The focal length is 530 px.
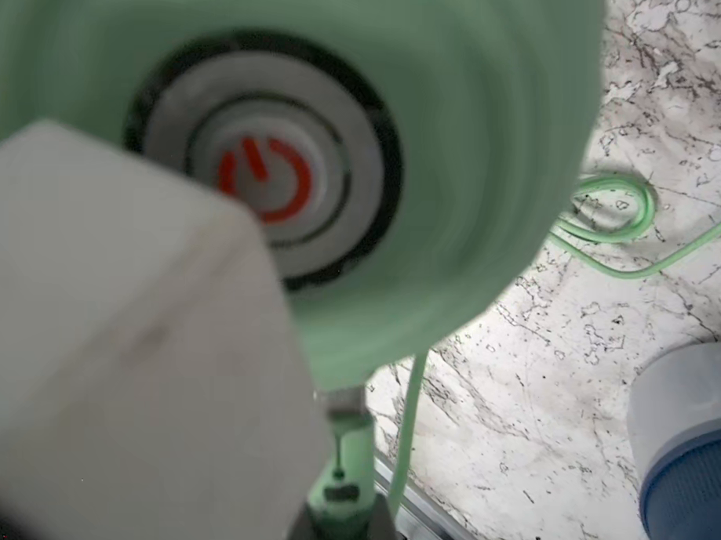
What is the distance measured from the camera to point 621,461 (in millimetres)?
324

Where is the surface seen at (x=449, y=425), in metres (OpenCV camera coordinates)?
(0.054, 0.089, 0.340)

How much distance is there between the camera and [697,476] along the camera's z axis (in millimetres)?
222

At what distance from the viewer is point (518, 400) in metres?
0.319

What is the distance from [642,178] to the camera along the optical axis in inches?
9.50

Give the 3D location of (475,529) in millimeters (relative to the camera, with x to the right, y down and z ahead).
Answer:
(79, 166, 382)

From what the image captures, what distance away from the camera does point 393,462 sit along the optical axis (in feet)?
1.211

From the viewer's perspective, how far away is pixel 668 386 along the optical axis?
0.263 metres

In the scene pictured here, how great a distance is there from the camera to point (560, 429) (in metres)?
0.322

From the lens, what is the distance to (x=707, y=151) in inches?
9.06

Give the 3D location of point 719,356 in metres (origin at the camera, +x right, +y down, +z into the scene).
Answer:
(0.170, 0.037, 0.260)

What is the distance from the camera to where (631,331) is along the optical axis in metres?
0.281
